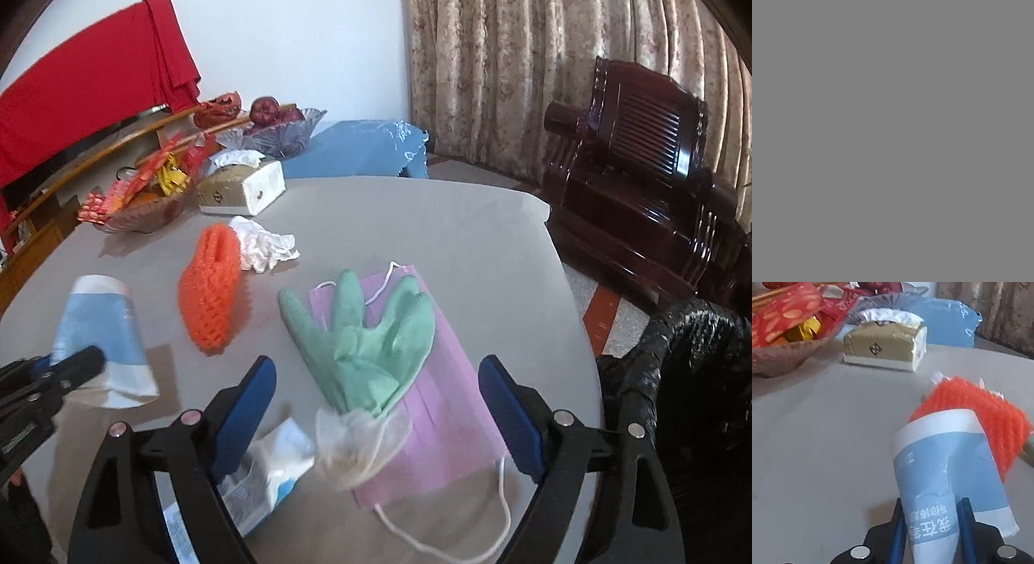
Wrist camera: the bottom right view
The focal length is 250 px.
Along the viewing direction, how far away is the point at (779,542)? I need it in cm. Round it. 16 cm
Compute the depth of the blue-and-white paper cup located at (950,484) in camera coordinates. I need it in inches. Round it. 4 in
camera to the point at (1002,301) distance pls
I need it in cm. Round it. 180 cm
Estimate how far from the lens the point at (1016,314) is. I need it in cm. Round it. 175 cm
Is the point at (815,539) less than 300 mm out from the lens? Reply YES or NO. YES
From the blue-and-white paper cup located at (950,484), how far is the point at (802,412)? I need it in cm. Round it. 24 cm
